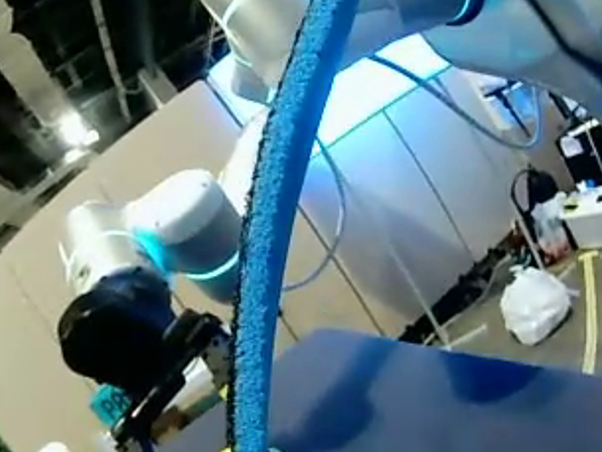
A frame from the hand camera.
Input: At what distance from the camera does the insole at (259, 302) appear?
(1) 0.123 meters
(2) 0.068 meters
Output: 2
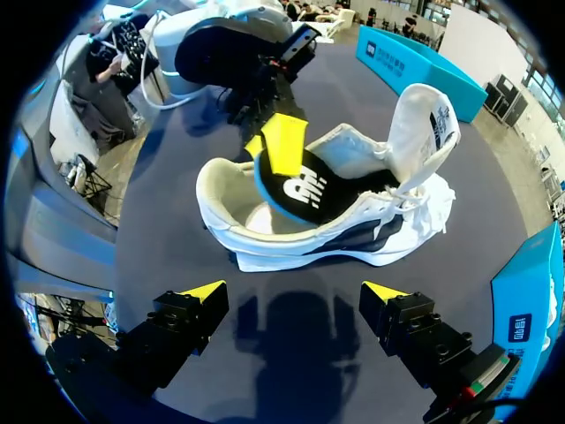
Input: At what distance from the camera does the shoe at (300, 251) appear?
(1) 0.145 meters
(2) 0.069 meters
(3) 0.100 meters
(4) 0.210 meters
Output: 1
